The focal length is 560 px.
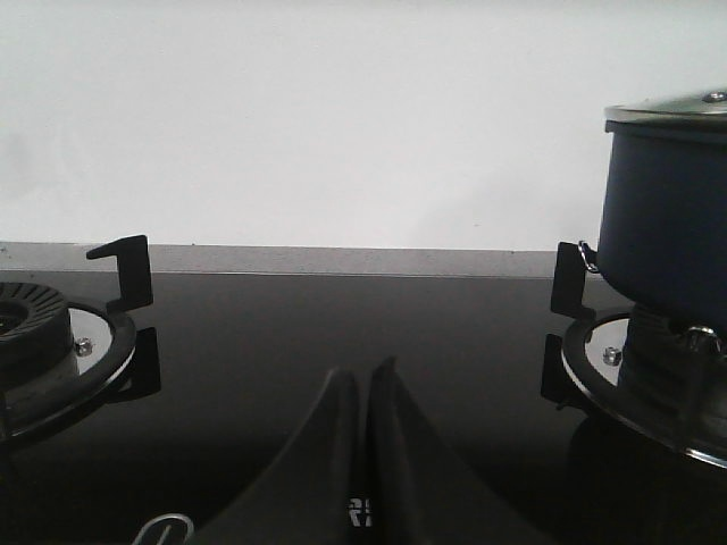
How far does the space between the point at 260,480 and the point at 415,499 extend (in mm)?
18

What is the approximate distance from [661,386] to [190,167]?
1.431 ft

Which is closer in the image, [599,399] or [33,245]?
[599,399]

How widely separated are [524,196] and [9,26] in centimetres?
49.8

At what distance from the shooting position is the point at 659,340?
296mm

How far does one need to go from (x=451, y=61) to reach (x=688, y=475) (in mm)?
384

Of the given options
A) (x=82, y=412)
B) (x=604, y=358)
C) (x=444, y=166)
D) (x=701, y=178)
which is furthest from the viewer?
(x=444, y=166)

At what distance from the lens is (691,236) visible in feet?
0.786

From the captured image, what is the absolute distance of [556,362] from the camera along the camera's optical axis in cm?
35.0

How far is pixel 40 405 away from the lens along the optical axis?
282 millimetres

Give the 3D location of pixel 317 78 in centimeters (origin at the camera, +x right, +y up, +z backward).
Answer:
(-4.3, 15.8, -52.0)

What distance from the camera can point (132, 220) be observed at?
56.2 centimetres

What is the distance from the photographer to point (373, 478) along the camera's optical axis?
8.6 cm

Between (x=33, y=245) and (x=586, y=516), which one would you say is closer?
(x=586, y=516)

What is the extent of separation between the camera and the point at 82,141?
0.536m

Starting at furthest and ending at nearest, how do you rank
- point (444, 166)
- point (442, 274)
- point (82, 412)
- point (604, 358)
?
point (444, 166)
point (442, 274)
point (604, 358)
point (82, 412)

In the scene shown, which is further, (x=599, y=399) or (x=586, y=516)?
(x=599, y=399)

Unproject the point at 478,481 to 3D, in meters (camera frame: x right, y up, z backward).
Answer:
(0.014, -0.028, -0.067)

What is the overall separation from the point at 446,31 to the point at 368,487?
1.583 feet

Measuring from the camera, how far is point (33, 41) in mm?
507

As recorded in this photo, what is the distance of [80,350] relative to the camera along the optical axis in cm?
33.2

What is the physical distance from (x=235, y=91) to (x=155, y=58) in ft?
0.249

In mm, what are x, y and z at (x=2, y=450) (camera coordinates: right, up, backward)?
(-169, -94, -264)
